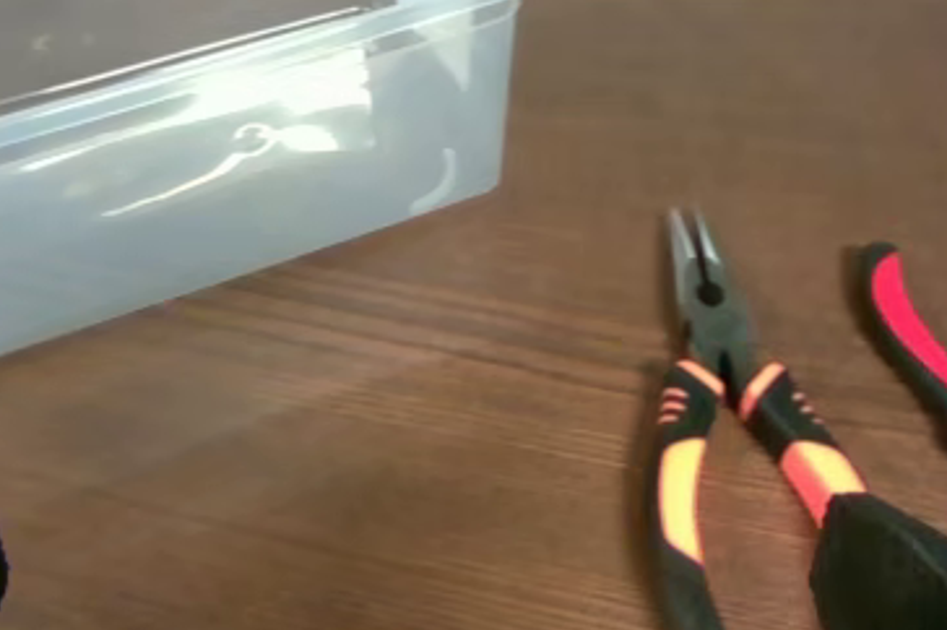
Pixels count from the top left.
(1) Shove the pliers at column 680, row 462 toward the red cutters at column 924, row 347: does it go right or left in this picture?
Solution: Right.
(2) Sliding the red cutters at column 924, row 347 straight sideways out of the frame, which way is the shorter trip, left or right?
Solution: Right.
